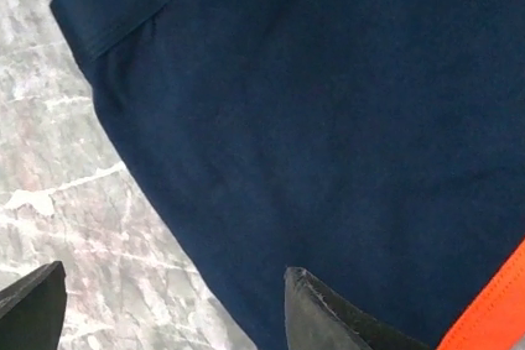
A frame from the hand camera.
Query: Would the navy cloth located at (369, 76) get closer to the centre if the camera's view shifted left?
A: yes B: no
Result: B
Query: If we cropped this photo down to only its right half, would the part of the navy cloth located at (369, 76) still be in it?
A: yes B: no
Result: A
